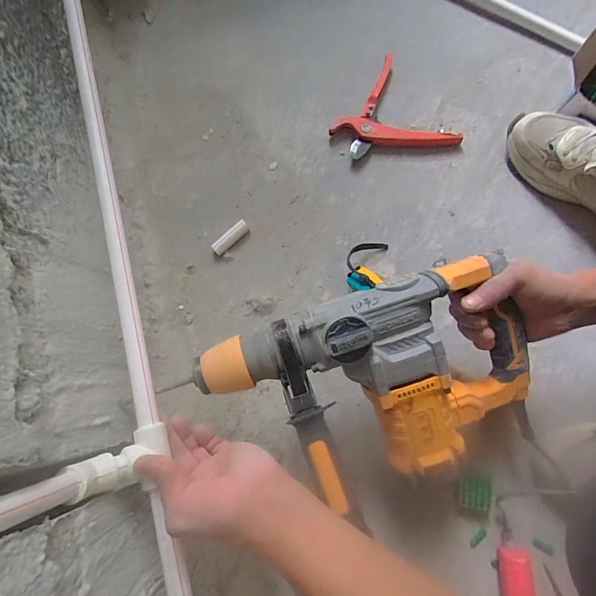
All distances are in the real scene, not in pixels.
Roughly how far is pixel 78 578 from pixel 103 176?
0.38 metres

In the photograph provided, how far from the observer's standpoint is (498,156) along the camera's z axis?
0.62 m

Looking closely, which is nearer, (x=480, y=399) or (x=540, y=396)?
(x=480, y=399)

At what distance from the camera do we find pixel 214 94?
2.236 ft

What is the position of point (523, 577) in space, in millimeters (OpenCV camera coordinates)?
(264, 328, 444)

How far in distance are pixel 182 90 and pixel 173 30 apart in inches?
5.47

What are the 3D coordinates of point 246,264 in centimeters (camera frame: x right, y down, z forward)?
(-8.3, -5.3, 60.6)

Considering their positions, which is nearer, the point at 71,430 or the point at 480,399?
the point at 71,430

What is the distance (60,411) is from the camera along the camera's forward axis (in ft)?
1.01

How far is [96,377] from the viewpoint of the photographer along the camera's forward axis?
37.6 centimetres

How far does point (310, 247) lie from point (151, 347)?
0.28m

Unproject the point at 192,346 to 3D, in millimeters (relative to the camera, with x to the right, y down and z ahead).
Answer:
(-158, 72, 567)

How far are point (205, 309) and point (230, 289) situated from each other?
5.0cm

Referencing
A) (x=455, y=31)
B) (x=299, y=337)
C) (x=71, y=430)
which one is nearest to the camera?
(x=71, y=430)

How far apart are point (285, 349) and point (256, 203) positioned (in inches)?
12.83

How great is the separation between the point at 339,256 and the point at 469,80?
38.9 centimetres

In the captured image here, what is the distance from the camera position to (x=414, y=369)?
38.7 cm

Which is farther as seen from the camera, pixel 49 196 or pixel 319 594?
pixel 49 196

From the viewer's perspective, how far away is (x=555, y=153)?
55.2 centimetres

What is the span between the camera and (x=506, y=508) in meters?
0.50

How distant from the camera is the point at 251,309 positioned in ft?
1.92

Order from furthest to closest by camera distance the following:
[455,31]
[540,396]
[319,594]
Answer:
[455,31], [540,396], [319,594]

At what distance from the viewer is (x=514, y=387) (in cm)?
42.4
